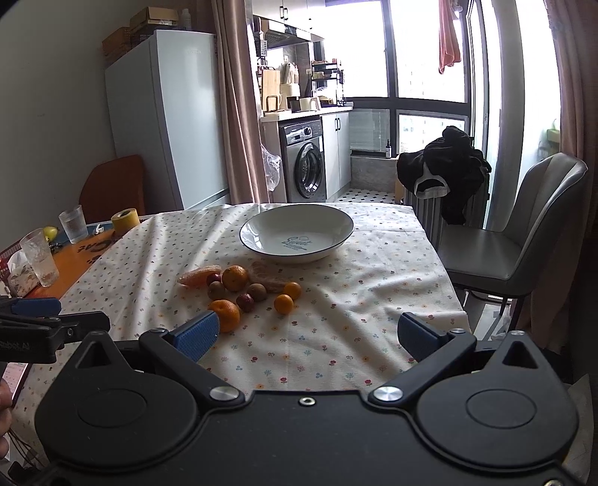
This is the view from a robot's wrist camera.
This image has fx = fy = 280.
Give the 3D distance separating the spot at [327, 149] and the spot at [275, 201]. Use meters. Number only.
0.82

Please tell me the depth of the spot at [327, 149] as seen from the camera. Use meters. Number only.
2.35

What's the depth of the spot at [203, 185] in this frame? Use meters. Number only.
1.26

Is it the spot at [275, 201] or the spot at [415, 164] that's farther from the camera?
spot at [275, 201]

